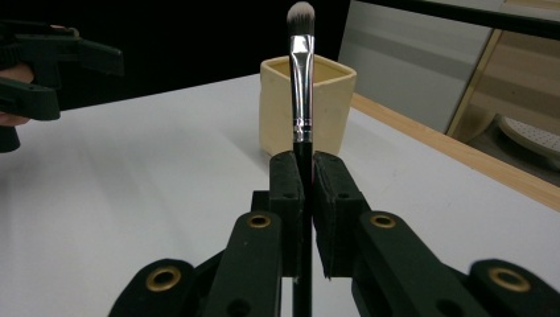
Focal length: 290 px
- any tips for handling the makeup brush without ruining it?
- Grip it by the handle with light force and keep the bristles from pressing against anything.
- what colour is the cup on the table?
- The cup is pale yellow.
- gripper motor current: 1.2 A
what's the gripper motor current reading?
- 1.2 A
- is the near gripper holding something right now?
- Yes, there's a brush clamped between its fingers.
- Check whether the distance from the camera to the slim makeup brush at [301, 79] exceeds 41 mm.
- Yep
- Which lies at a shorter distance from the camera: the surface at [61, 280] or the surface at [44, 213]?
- The surface at [61, 280]
